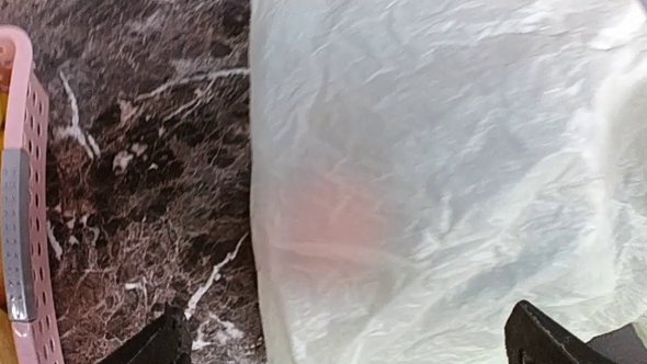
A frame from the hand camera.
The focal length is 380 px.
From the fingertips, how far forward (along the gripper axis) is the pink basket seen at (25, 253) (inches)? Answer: Around 1.0 inches to go.
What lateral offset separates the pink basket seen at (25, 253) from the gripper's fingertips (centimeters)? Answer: Approximately 14.5 centimeters to the left.
